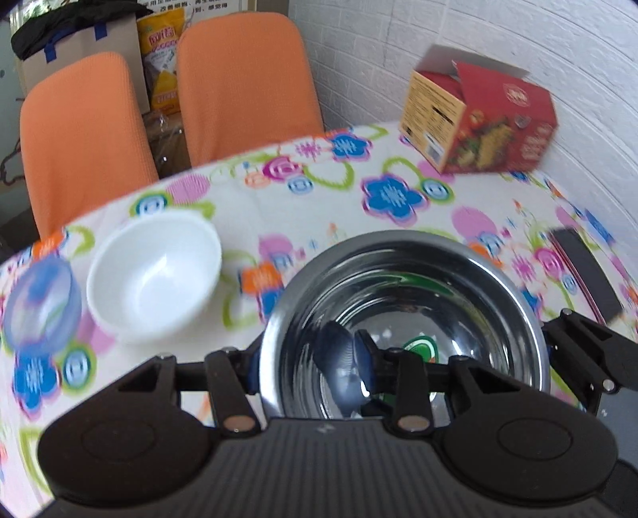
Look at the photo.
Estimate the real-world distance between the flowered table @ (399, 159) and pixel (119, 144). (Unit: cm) 60.5 cm
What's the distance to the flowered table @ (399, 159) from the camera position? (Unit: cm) 37.9 cm
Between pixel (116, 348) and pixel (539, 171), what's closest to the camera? Pixel (116, 348)
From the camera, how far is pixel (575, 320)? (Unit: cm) 13.0 cm
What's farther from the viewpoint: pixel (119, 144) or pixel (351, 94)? Pixel (351, 94)
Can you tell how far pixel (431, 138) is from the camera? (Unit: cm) 36.0 cm
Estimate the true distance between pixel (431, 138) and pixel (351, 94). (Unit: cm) 57.5 cm
